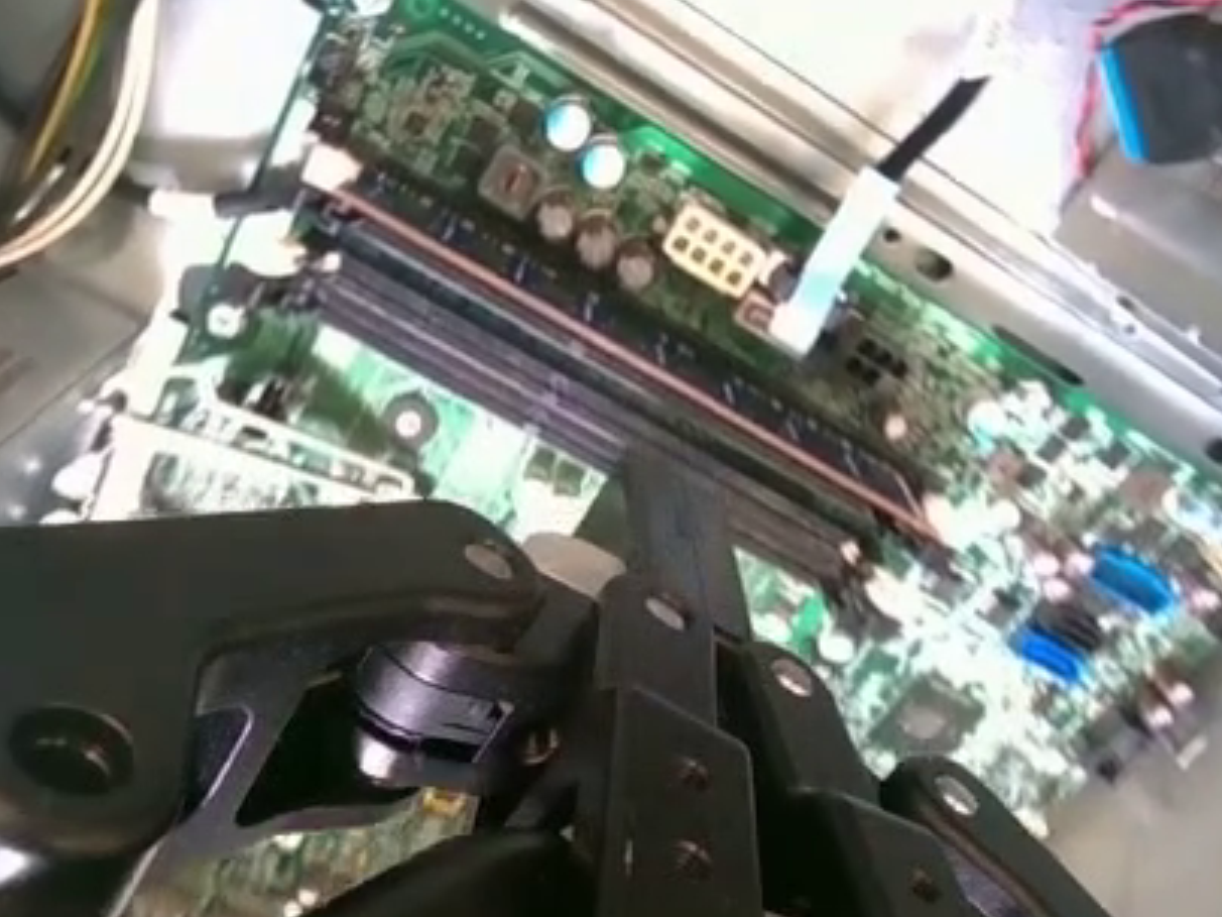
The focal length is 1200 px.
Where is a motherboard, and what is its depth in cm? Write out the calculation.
Pixel: (1029, 591)
Endpoints: (289, 252), (1203, 677)
Apparent span = sqrt((1203 - 289)**2 + (677 - 252)**2) = 1008 px
Physical span ~ 23.5 cm
Distance from the camera = focal length * physical span / apparent span = 1200 * 23.5 / 1008 = 28.0 cm
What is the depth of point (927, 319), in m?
0.253
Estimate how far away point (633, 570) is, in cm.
13.2
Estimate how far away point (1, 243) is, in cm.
23.3
